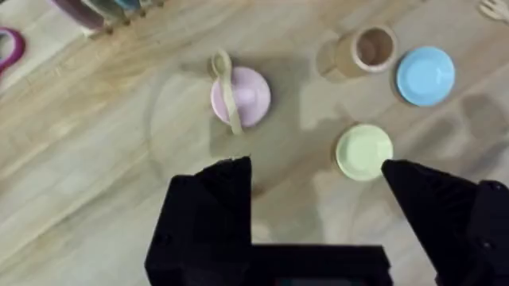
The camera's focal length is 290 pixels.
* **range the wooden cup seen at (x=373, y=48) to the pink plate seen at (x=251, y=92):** 16.3 cm
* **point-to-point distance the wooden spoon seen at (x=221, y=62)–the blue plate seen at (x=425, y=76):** 28.1 cm
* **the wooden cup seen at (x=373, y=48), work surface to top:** 6.0 cm
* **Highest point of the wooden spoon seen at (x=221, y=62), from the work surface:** 2.0 cm
